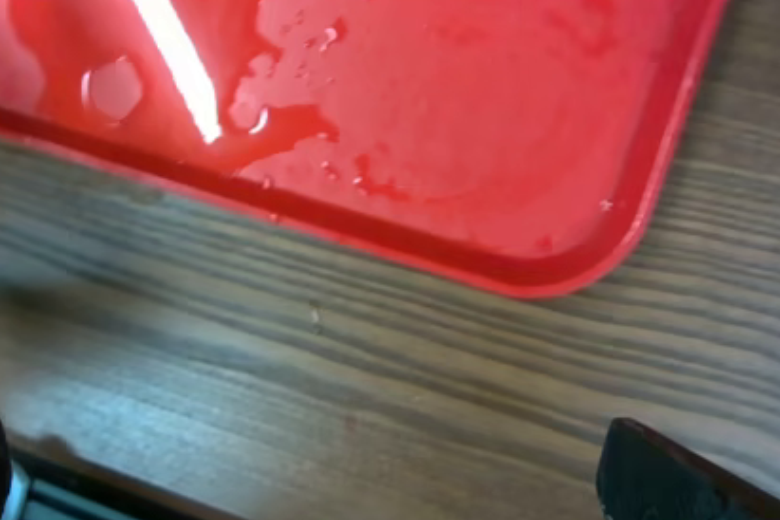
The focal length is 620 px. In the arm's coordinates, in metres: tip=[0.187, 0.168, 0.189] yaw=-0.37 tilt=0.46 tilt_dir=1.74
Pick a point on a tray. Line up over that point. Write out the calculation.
Tray: pixel (382, 59)
Spot straight below the gripper: (414, 280)
Gap right in the picture ≈ -0.015 m
Gap up in the picture ≈ 0.102 m
Picture right, in the arm's axes = (cos(yaw), sin(yaw)) = (cos(-0.37), sin(-0.37)) = (0.932, -0.362)
Picture up, in the arm's axes = (-sin(yaw), cos(yaw)) = (0.362, 0.932)
Move = gap right × picture right + gap up × picture up = -0.015 × (0.932, -0.362) + 0.102 × (0.362, 0.932) = (0.023, 0.100) m
New position = tip + move = (0.187, 0.168) + (0.023, 0.100) = (0.210, 0.268) m
Length of the move = √(0.023² + 0.100²) = 0.103 m
Lined up already (within 0.02 m)? 0.103 ≥ 0.02, so no
